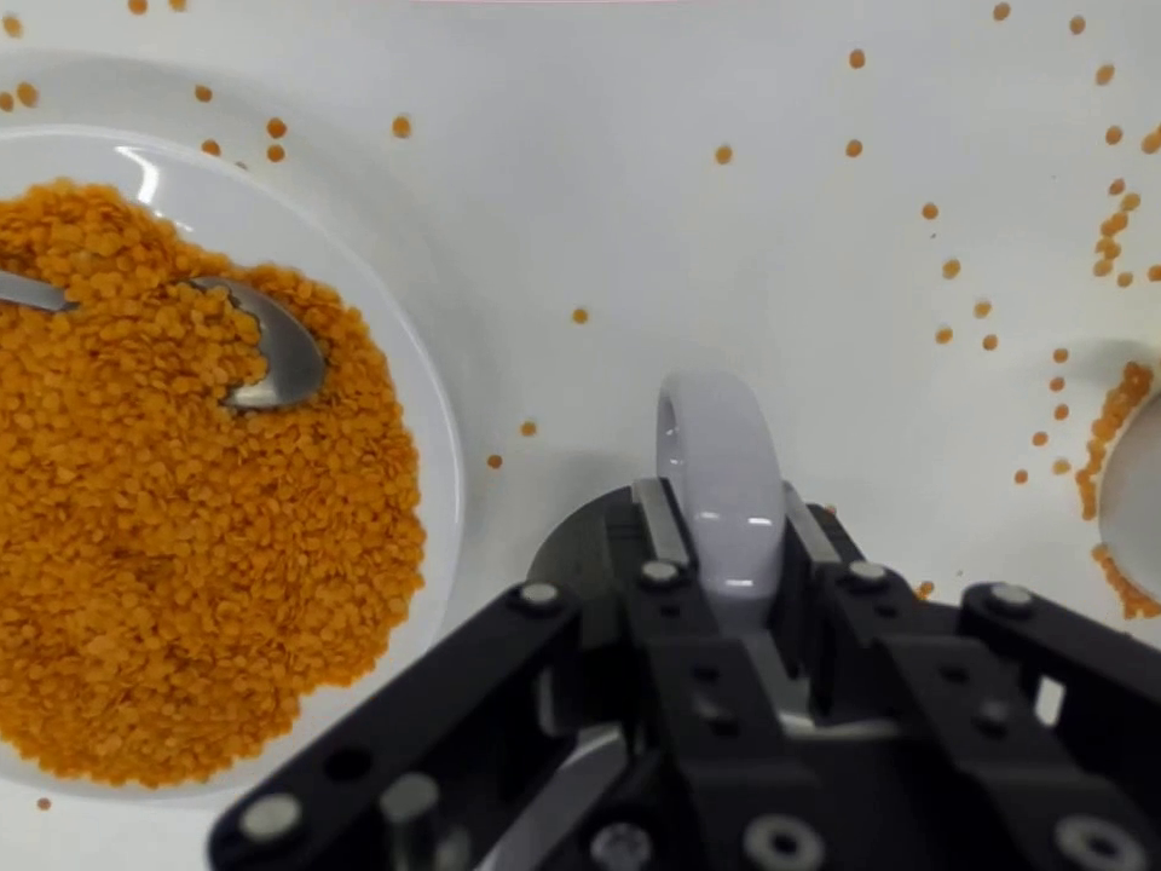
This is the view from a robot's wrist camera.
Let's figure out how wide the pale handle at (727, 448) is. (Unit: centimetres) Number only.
2
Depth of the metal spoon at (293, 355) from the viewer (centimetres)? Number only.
22
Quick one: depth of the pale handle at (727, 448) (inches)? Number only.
6
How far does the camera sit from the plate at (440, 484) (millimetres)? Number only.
227
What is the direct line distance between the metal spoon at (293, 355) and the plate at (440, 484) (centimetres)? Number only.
5
